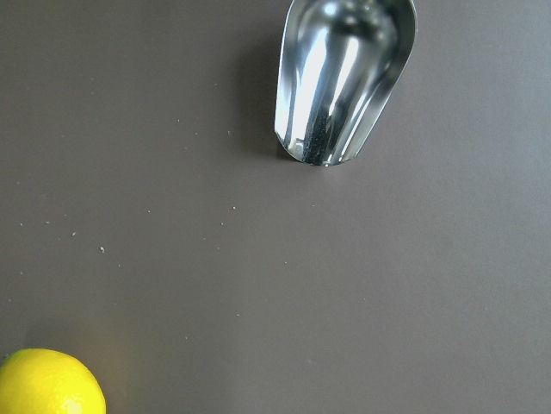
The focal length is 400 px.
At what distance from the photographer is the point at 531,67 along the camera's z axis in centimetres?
33.6

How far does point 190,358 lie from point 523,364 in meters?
0.271

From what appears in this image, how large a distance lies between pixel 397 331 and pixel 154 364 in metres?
0.200

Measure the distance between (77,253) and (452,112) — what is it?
335mm

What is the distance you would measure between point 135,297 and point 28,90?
200 millimetres

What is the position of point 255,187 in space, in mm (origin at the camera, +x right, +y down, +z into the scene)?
(-18, -15, 333)

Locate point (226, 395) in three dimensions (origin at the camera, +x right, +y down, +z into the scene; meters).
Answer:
(-0.041, 0.154, 0.324)

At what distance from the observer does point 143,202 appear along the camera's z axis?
1.096 ft

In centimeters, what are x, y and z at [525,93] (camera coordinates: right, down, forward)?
(21.0, -9.4, 33.4)

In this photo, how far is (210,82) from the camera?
1.113 ft

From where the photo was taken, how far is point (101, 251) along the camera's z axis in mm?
332

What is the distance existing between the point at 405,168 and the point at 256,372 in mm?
208

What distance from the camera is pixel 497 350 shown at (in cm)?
32.3

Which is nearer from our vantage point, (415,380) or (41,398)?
(41,398)

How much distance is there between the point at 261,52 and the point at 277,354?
25.3 cm

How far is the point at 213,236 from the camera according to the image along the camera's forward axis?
0.331 metres

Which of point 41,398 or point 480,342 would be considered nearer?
point 41,398

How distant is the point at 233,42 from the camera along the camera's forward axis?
1.119 feet

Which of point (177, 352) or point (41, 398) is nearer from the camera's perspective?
point (41, 398)

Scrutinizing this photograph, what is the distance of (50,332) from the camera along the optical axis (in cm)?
32.9

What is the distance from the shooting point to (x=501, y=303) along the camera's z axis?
0.325 m
